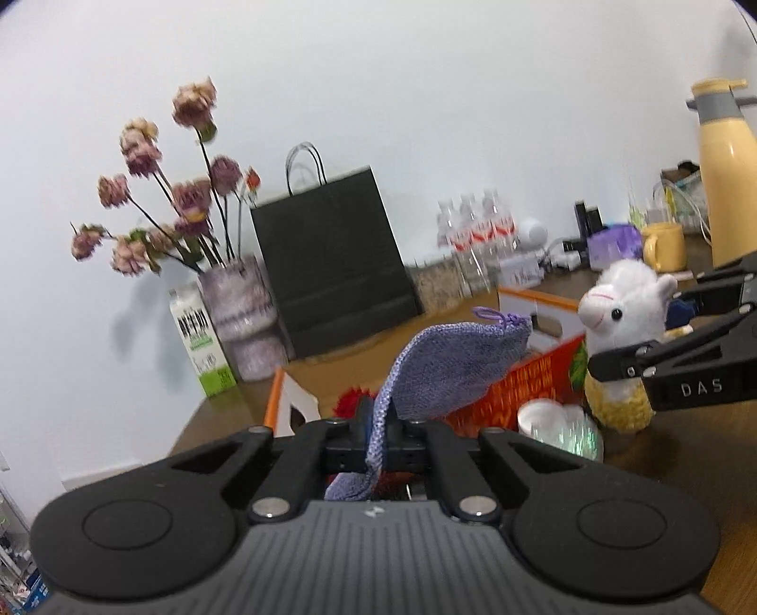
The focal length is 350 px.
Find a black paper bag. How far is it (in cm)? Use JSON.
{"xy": [340, 283], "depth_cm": 68.5}
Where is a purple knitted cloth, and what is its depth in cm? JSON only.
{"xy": [448, 366], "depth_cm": 16.0}
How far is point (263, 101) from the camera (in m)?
0.691
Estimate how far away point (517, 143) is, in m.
0.803
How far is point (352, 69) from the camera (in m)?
0.708
